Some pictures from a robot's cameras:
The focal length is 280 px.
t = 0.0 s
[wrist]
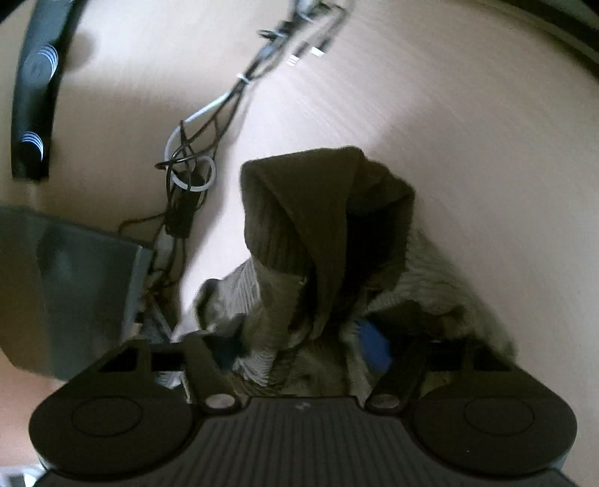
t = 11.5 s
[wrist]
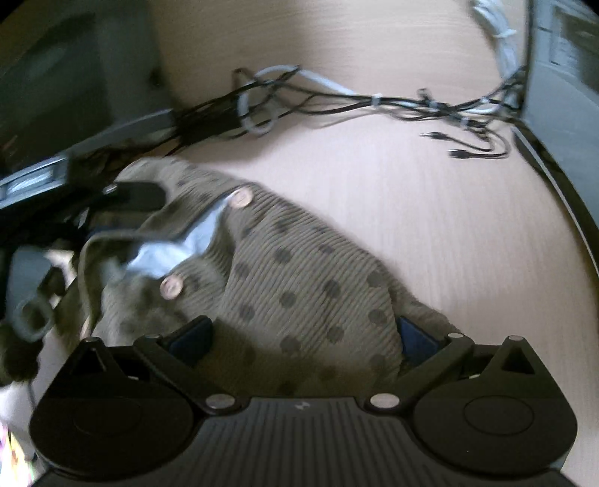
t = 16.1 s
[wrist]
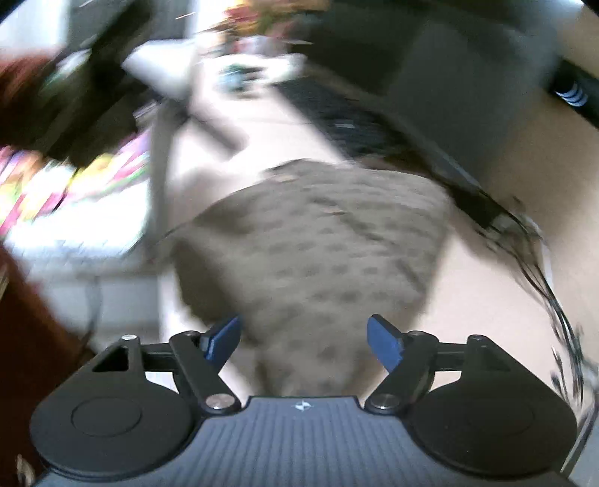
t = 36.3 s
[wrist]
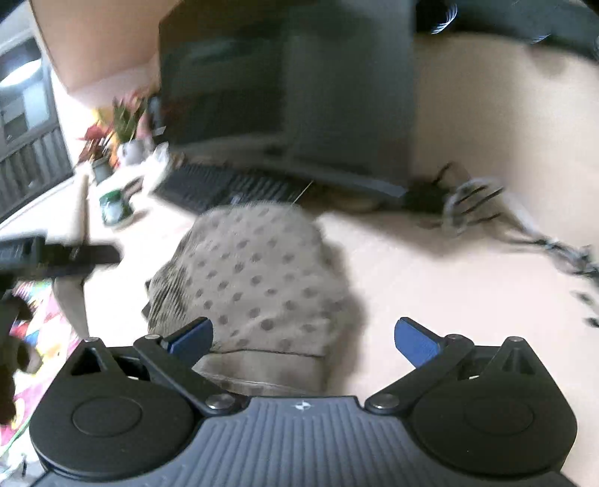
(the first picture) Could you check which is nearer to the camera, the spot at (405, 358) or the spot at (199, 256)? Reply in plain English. The spot at (405, 358), I think.
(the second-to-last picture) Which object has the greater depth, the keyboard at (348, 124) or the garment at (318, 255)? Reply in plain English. The keyboard lies farther out.
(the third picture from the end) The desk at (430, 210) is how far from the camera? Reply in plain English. I'd estimate 21.9 cm.
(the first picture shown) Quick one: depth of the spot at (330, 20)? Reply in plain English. It's 22.2 cm away.
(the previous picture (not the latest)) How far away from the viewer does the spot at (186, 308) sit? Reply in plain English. About 22.1 cm from the camera.
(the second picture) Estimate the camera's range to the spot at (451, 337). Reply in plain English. 8.4 cm from the camera.
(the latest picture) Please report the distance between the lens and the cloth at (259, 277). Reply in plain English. Close to 25.1 cm.
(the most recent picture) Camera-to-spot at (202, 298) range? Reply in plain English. Its depth is about 25.1 cm.
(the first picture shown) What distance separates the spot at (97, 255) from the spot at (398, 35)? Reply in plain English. Looks like 39.5 cm.
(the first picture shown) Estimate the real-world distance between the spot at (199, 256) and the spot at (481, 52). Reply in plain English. About 40.5 cm, straight-line.
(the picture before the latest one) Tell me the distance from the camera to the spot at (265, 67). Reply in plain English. It's roughly 73.9 cm from the lens.
